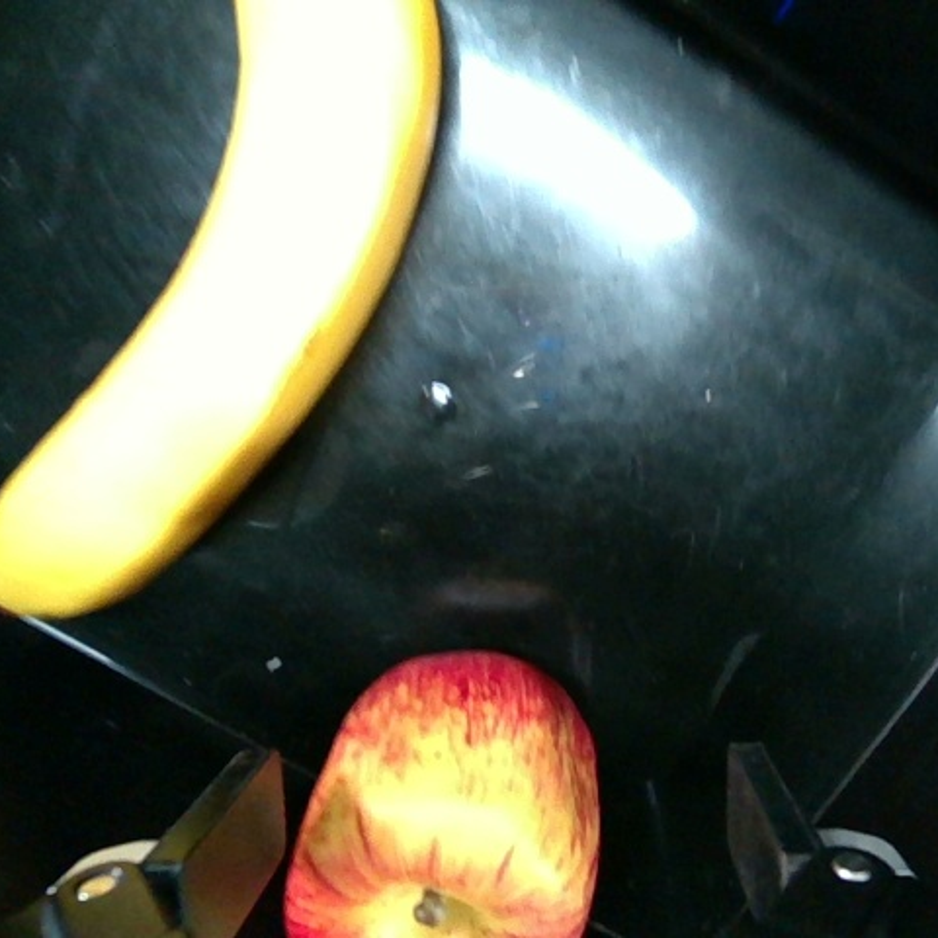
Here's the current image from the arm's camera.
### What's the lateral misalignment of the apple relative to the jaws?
left by 1.0 cm

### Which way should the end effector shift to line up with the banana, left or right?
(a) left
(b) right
(a)

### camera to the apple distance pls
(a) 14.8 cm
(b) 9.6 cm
(a)

